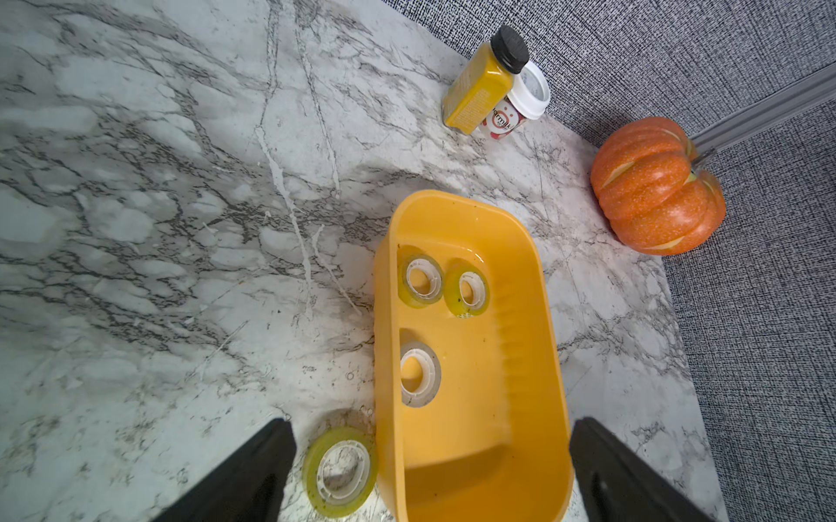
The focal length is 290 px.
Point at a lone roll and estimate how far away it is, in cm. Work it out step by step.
Pixel: (338, 470)
Edges: (302, 472), (374, 471)
Span in pixels = √((374 - 302)² + (472 - 471)²) = 72 px
Physical span ≈ 4.6 cm
Depth = focal length × physical span / span in pixels = 290 × 4.6 / 72 = 18.5 cm
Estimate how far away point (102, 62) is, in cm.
19.3
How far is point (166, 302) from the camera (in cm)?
17.8
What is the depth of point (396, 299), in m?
0.190
